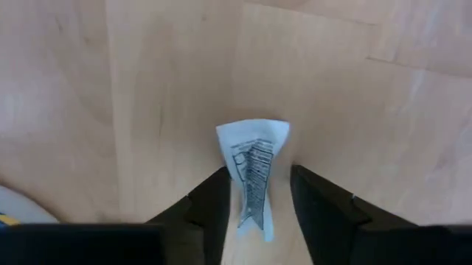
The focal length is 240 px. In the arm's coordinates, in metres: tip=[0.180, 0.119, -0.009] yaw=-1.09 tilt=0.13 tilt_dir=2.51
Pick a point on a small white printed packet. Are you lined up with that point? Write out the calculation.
Small white printed packet: at (254, 173)
Going straight down, the gripper lands at: (259, 174)
Error right in the image ~ -0.003 m
Error up in the image ~ 0.004 m
Image right, in the arm's axes = (cos(yaw), sin(yaw)) = (cos(-1.09), sin(-1.09)) = (0.462, -0.887)
Image up, in the arm's axes = (-sin(yaw), cos(yaw)) = (0.887, 0.462)
Move = error right * image right + error up * image up = -0.003 * (0.462, -0.887) + 0.004 * (0.887, 0.462) = (0.002, 0.005) m
Target = tip + move = (0.180, 0.119) + (0.002, 0.005) = (0.182, 0.124) m
Length of the move = sqrt(0.002**2 + 0.005**2) = 0.005 m
Lined up (within 0.02 m)? 0.005 < 0.02, so yes
